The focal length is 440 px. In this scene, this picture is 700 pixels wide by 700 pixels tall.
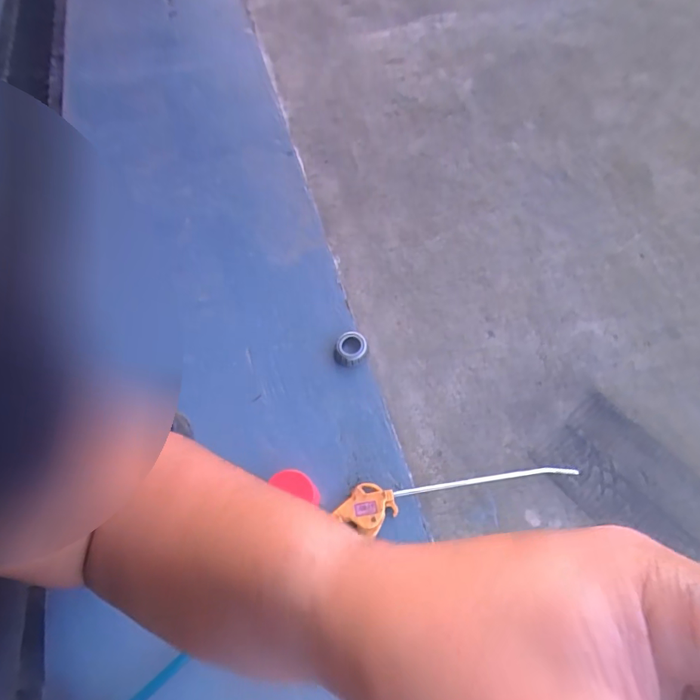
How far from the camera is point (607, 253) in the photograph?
30.12 inches

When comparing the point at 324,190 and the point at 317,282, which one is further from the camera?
the point at 324,190

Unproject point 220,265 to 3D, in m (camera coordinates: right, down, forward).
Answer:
(-0.239, -0.155, 0.808)

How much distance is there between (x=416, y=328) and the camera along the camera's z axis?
0.721 m

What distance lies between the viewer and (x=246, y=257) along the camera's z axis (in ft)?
2.604

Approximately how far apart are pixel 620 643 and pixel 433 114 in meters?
1.062

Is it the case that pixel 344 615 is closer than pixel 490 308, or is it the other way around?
pixel 344 615

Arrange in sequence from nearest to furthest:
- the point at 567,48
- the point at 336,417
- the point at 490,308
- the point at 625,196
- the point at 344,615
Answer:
the point at 344,615, the point at 336,417, the point at 490,308, the point at 625,196, the point at 567,48

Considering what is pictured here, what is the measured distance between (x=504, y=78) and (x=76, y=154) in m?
0.997

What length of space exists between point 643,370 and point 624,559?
65.9cm

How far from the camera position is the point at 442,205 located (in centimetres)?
83.9

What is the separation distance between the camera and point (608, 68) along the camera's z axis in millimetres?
1004

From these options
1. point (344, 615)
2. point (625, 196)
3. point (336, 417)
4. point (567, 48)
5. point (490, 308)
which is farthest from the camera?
point (567, 48)

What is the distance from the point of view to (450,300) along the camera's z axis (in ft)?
2.364

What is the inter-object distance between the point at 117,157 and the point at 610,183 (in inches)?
40.71

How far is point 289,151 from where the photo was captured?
3.098 feet

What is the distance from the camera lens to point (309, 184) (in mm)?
894

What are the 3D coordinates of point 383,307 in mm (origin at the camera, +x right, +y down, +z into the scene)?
(57, -72, 740)

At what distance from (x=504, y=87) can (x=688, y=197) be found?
1.502 feet

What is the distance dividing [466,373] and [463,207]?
344mm

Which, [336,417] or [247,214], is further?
[247,214]

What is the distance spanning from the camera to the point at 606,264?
2.480ft

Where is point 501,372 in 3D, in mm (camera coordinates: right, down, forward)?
(226, 34, 658)
